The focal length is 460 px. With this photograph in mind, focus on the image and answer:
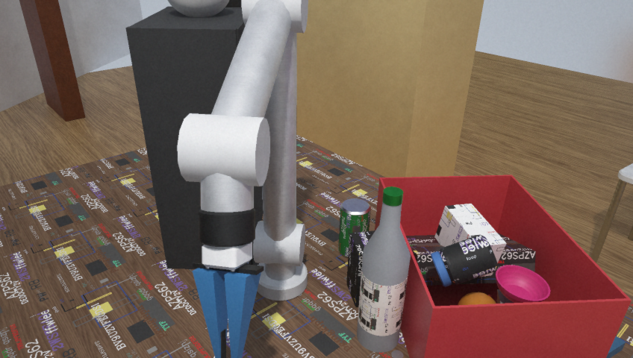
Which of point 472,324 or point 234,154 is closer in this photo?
point 234,154

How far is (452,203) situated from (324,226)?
311mm

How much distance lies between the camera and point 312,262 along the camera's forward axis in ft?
3.346

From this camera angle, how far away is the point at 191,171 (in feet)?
1.732

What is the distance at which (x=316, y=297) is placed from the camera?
3.033 feet

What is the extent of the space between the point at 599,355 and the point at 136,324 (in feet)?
2.593

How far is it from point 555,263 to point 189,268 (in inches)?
28.84

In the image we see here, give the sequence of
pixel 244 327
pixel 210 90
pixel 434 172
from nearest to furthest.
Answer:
pixel 244 327
pixel 210 90
pixel 434 172

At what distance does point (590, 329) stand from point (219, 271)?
56.9 centimetres

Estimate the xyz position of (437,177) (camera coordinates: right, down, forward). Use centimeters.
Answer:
(26.7, -0.2, 102.1)

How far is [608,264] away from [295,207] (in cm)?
176.1

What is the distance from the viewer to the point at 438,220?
1076mm

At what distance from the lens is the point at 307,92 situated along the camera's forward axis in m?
2.494

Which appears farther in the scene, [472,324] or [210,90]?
[210,90]

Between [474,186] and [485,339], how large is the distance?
0.417 m

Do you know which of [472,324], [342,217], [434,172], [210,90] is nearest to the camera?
[472,324]

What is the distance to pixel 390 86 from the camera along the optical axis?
204.6 centimetres

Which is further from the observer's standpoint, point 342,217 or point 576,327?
point 342,217

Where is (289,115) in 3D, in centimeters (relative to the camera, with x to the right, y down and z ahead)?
(-4.5, -10.6, 77.1)

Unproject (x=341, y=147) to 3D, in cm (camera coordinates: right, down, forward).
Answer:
(13.1, -16.6, 242.1)

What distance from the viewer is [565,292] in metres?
0.840

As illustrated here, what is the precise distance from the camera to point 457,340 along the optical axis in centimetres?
69.9

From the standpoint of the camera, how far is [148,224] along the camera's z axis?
1140 mm
